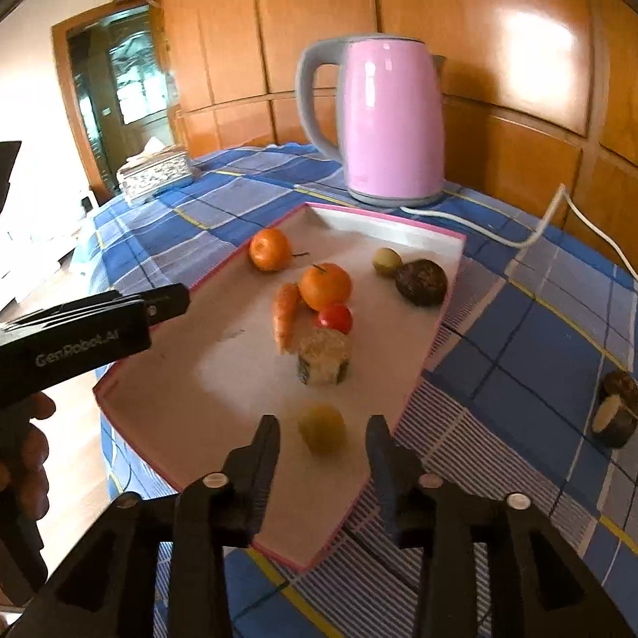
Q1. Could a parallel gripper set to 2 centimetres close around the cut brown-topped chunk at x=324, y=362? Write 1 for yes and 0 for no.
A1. 0

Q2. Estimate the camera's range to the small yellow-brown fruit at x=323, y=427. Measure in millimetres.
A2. 160 millimetres

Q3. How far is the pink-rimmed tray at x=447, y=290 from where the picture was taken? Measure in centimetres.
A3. 21.8 centimetres

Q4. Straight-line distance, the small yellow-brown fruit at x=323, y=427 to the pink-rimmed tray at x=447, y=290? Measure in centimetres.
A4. 14.2 centimetres

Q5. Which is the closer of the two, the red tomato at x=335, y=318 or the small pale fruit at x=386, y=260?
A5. the red tomato

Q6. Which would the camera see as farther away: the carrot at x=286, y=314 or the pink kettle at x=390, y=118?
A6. the pink kettle

